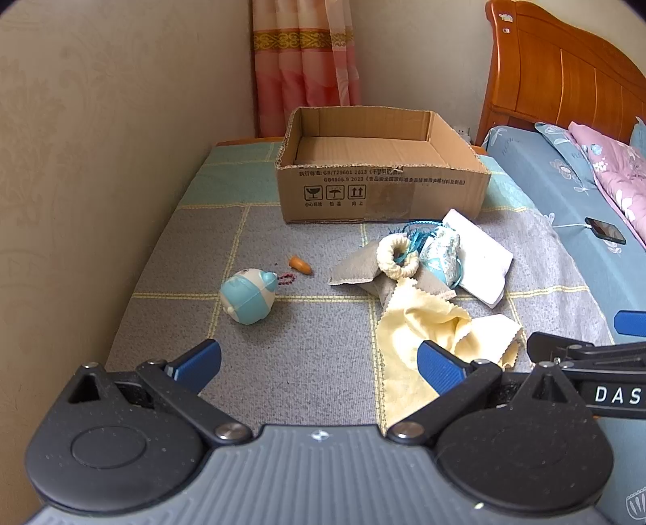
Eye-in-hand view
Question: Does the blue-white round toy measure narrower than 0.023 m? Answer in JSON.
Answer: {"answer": false}

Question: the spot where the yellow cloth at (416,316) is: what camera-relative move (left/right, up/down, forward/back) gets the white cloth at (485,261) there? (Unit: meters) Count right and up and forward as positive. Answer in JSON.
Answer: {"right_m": -0.093, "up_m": -0.045, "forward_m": -0.048}

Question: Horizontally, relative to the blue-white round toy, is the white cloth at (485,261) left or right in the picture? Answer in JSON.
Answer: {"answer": "right"}

